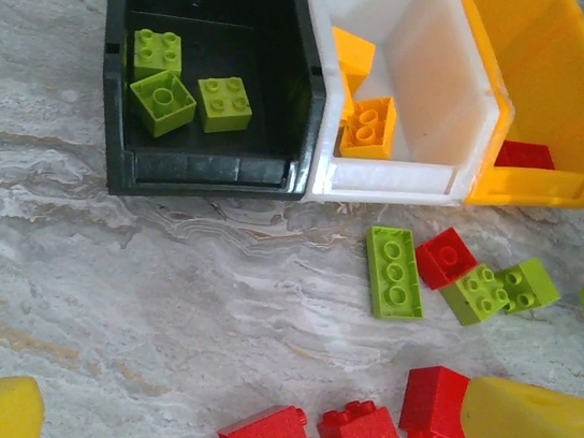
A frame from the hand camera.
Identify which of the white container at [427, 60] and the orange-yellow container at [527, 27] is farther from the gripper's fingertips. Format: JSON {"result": "orange-yellow container"}
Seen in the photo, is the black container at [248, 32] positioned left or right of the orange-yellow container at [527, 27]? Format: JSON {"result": "left"}
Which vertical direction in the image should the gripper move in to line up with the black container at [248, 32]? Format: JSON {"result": "up"}
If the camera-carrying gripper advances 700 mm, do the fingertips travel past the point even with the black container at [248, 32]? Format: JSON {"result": true}
